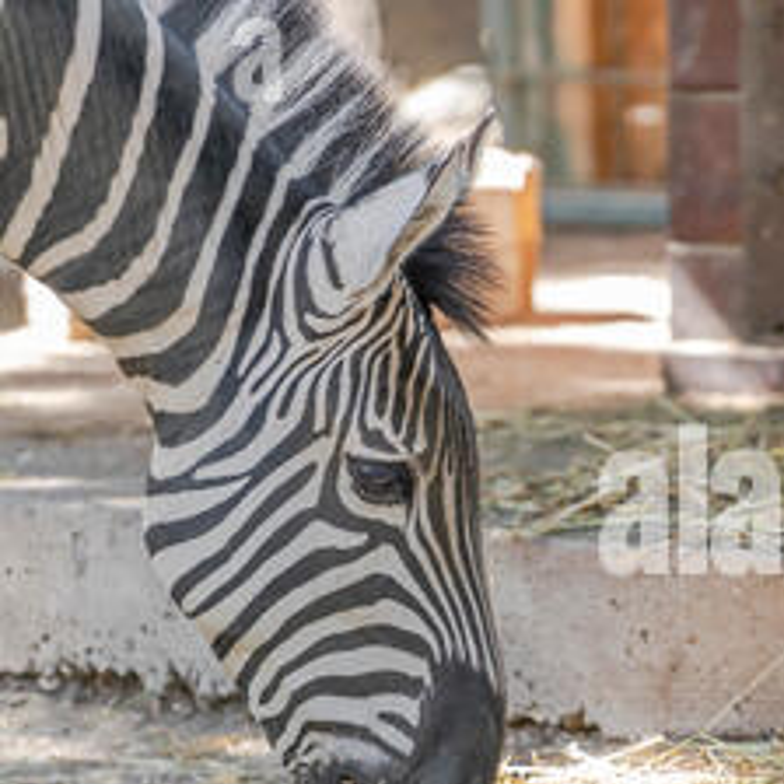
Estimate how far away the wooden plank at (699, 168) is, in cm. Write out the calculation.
Endpoints: (704, 93), (704, 242)
True span ≈ 35.8 cm
Span in the image = 242 - 93 = 149 px
Focal length ≈ 4980 px
Depth = focal length · true span / span in the image = 4980 · 35.8 / 149 = 1196.5 cm
